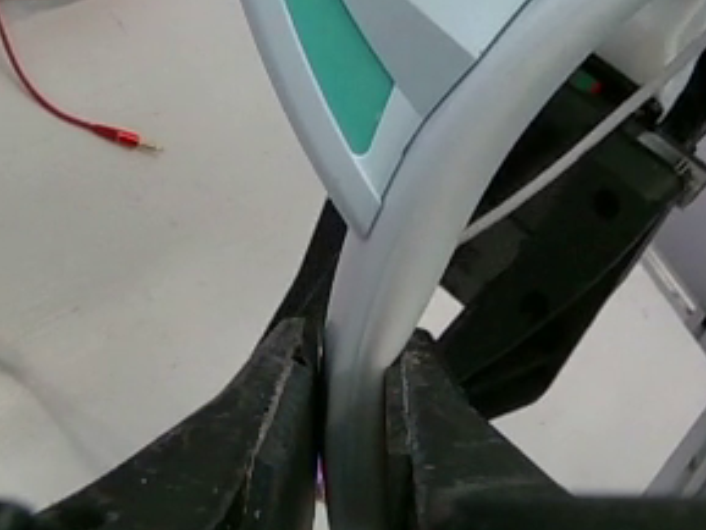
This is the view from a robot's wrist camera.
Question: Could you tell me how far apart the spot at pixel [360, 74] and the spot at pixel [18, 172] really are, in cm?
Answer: 41.5 cm.

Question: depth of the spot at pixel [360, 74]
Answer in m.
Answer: 0.119 m.

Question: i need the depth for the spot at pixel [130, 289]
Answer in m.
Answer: 0.504 m.

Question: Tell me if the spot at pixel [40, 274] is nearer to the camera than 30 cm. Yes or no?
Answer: No.

